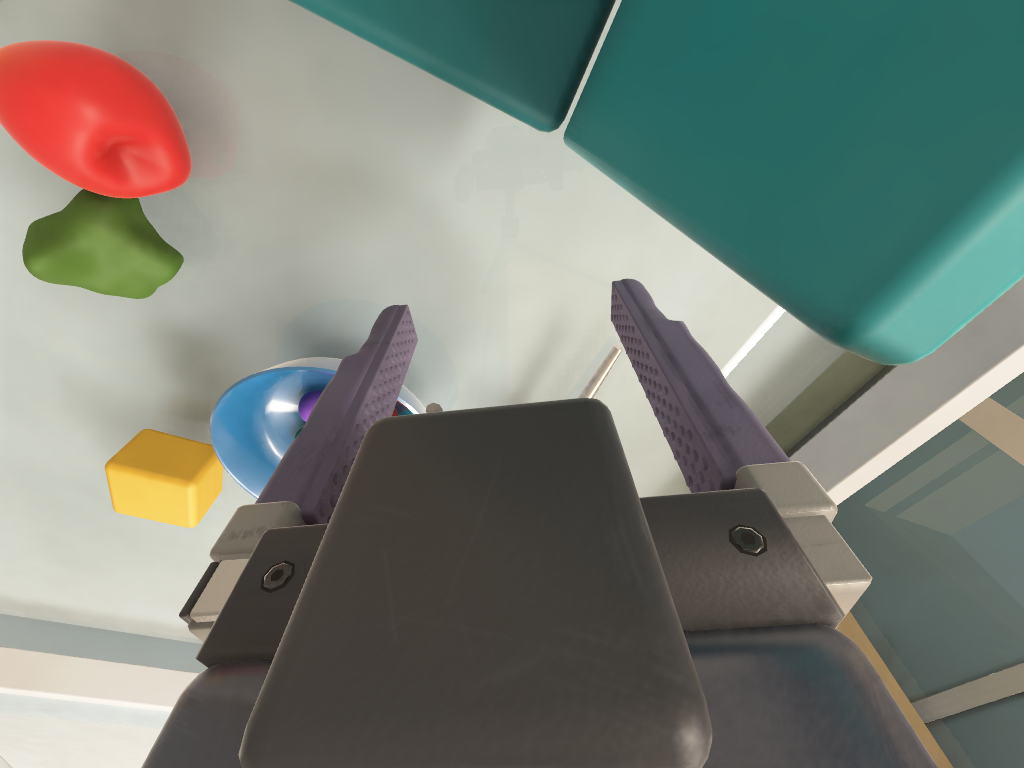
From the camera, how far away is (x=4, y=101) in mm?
181

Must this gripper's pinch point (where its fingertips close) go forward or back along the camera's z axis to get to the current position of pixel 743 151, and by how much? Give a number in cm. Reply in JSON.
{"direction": "back", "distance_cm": 10.2}

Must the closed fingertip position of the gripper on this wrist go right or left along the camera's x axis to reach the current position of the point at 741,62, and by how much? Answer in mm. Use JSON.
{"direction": "right", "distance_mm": 40}

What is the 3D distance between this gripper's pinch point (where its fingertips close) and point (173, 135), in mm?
214

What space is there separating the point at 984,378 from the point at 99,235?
23.06 inches

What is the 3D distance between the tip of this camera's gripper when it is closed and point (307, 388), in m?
0.245

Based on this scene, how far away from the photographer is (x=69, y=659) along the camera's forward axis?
65.4 cm

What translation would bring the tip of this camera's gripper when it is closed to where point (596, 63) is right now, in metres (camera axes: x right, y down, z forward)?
(0.031, -0.088, -0.017)

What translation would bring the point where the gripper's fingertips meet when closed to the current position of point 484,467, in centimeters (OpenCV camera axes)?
(-0.2, 3.8, -12.3)

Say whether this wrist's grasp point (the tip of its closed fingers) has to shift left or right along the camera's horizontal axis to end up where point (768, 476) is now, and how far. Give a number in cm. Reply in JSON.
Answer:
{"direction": "right", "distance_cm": 4.7}

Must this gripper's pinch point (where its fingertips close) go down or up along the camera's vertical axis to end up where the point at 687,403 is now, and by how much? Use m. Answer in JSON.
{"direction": "down", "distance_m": 0.034}

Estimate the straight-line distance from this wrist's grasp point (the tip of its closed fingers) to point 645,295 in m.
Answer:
0.053

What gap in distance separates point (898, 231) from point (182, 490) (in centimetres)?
46.3

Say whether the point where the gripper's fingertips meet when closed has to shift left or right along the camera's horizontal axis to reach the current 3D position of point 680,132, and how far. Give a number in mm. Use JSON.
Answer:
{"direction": "right", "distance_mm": 35}

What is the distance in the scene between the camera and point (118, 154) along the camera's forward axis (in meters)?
0.212

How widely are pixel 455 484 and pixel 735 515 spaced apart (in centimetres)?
4.3

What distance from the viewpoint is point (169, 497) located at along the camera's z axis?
0.359m

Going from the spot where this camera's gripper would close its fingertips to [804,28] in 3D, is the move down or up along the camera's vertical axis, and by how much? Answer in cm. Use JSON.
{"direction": "up", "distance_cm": 2.2}

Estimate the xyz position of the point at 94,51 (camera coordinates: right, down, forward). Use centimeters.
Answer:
(-19.9, -15.9, 19.4)

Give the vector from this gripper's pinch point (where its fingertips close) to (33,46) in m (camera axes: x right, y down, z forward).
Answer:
(-0.215, -0.123, 0.018)
